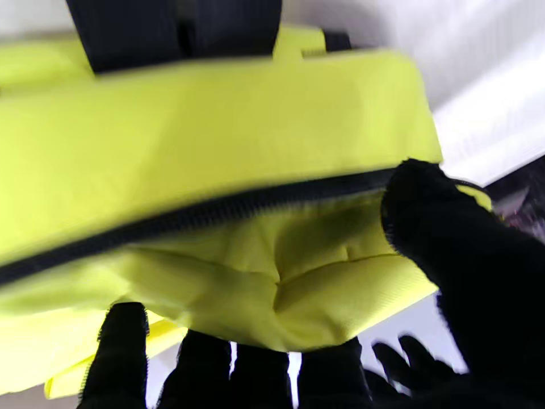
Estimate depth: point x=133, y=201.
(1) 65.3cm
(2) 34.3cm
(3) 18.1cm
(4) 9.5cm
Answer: (4)
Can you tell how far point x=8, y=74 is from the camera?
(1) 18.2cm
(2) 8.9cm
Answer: (2)
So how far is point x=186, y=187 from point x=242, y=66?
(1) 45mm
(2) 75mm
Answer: (1)
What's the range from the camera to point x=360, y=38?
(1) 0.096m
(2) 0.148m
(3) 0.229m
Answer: (2)
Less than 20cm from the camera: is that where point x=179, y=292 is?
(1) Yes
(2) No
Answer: (1)
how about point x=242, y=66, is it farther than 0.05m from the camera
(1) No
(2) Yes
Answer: (2)
